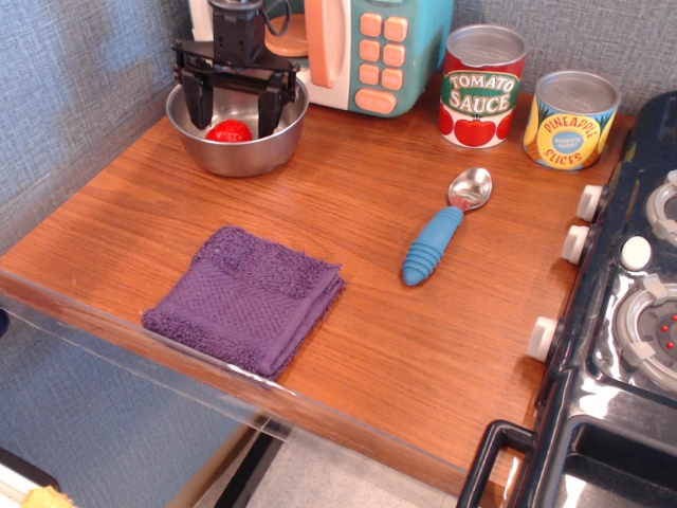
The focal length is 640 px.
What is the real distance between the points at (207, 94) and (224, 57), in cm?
5.2
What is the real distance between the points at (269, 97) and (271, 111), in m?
0.012
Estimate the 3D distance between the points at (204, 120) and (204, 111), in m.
0.008
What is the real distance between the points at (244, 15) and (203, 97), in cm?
9.0
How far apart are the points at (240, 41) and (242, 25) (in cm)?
1.3
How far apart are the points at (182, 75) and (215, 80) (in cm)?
2.6
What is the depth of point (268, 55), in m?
0.511
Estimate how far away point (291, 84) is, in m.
0.508
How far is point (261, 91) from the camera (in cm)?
50.3
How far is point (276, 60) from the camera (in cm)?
50.6
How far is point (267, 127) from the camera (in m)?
0.525
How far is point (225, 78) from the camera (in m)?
0.513
